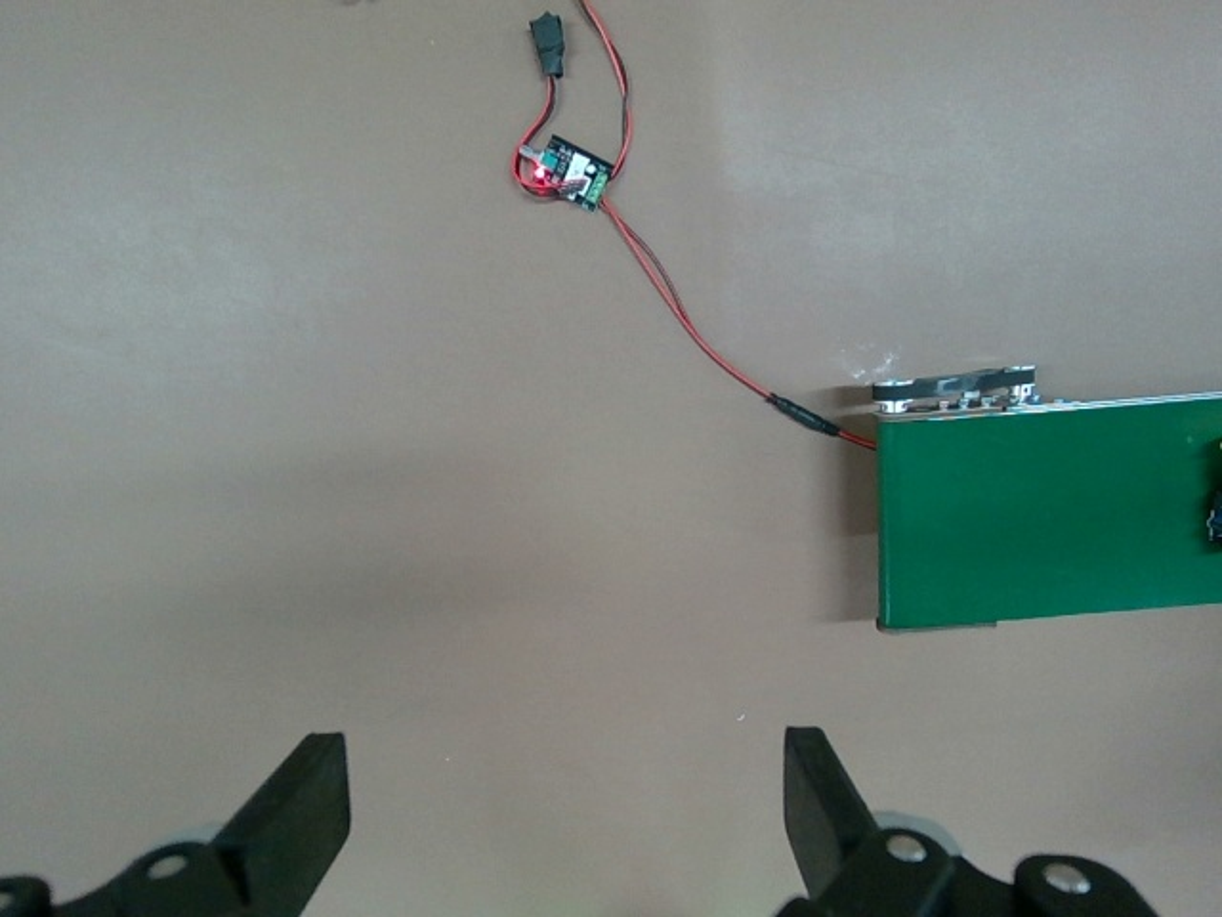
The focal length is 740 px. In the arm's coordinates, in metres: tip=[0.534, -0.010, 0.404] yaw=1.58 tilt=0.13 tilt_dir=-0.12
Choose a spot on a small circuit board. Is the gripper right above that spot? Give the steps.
Small circuit board: pixel (566, 163)
Going straight down, the gripper lands at: (612, 433)
Error right in the picture ≈ -0.028 m
Error up in the picture ≈ 0.194 m
Picture right, in the arm's axes = (cos(yaw), sin(yaw)) = (cos(1.58), sin(1.58)) = (-0.009, 1.000)
Picture up, in the arm's axes = (-sin(yaw), cos(yaw)) = (-1.000, -0.009)
Move = error right × picture right + error up × picture up = -0.028 × (-0.009, 1.000) + 0.194 × (-1.000, -0.009) = (-0.194, -0.030) m
New position = tip + move = (0.534, -0.010) + (-0.194, -0.030) = (0.340, -0.040) m
Length of the move = √((-0.194)² + (-0.030)²) = 0.196 m
Lined up (within 0.02 m)? 0.196 ≥ 0.02, so no
